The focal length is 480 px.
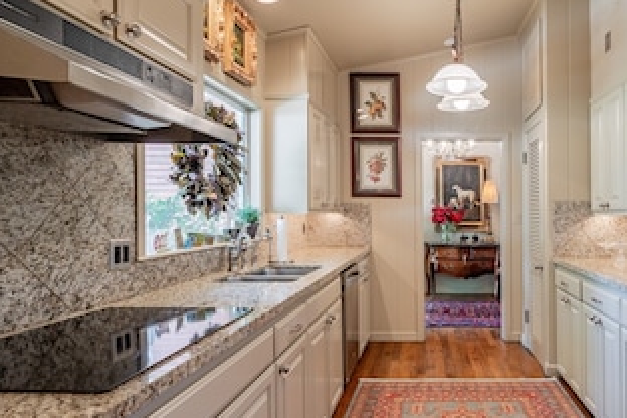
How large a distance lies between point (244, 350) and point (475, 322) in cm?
421

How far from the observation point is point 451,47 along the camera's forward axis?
415cm

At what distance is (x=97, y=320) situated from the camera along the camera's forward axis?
1789mm

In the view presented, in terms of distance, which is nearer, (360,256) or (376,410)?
(376,410)

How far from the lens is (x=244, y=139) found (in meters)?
3.72

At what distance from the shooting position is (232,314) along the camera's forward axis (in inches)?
69.3

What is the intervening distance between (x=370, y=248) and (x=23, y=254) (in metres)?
3.28

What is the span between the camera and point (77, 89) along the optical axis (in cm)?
123

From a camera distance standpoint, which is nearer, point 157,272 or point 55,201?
point 55,201

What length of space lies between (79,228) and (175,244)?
2.43 feet

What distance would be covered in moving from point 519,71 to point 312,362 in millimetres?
3421

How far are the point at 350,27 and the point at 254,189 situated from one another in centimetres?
145

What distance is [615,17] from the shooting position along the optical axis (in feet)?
8.43

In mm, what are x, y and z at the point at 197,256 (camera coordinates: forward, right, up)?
(2759, -537, -238)

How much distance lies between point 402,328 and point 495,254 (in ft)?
8.11

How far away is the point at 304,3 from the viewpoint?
3236mm

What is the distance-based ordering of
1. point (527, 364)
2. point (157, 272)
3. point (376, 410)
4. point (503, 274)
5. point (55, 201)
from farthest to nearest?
point (503, 274)
point (527, 364)
point (376, 410)
point (157, 272)
point (55, 201)

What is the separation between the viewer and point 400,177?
15.0ft

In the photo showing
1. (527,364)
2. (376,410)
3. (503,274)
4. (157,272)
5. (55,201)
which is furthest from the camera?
(503,274)

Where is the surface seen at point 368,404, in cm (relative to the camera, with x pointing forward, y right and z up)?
(322, 41, -129)

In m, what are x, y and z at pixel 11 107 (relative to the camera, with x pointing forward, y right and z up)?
(1.46, -0.72, 0.27)

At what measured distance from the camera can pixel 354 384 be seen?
3615mm

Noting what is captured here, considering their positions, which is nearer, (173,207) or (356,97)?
(173,207)
